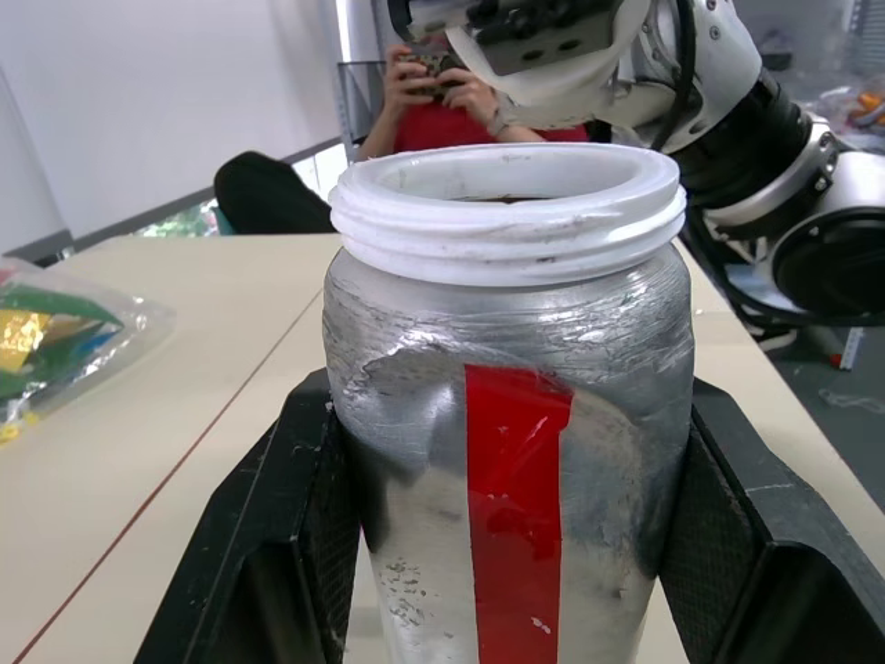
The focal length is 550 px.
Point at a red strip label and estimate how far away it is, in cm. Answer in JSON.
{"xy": [517, 408], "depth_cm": 6.0}
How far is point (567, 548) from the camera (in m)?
0.066
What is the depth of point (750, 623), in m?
0.060
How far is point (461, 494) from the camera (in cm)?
6.5
